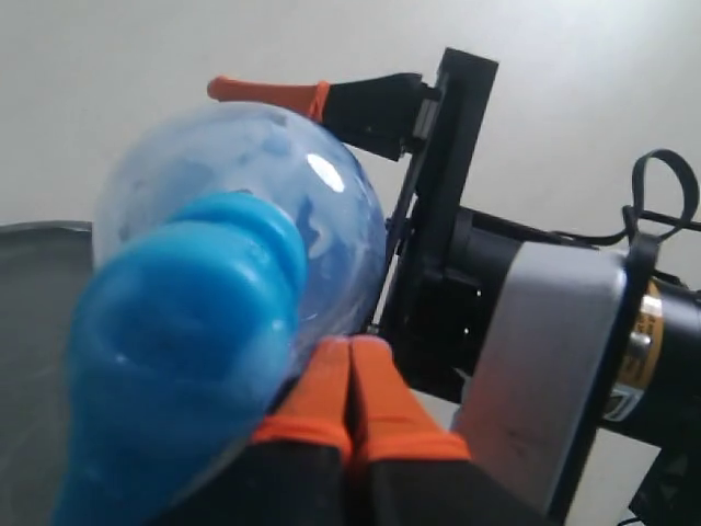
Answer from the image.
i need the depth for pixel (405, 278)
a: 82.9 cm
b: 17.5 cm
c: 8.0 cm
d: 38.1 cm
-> b
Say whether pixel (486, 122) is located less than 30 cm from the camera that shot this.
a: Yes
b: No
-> b
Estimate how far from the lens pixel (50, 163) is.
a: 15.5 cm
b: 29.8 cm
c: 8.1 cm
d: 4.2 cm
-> b
